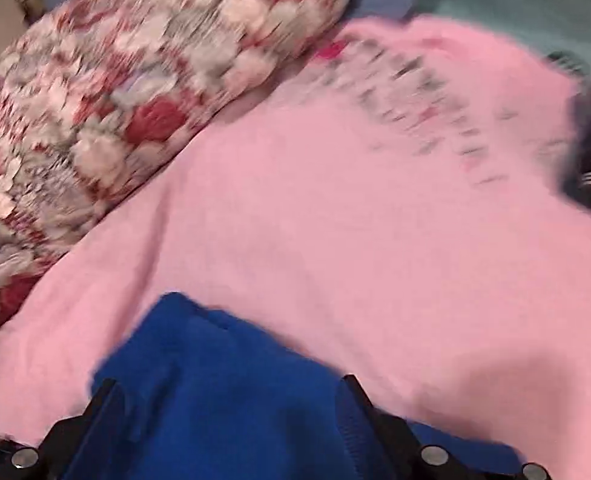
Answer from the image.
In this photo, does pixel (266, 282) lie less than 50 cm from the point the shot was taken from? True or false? true
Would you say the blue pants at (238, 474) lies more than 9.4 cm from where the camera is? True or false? true
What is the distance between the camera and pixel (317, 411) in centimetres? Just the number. 21.2
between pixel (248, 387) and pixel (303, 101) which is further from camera pixel (303, 101)
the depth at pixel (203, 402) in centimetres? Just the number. 21.3
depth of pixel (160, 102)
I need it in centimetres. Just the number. 38.3
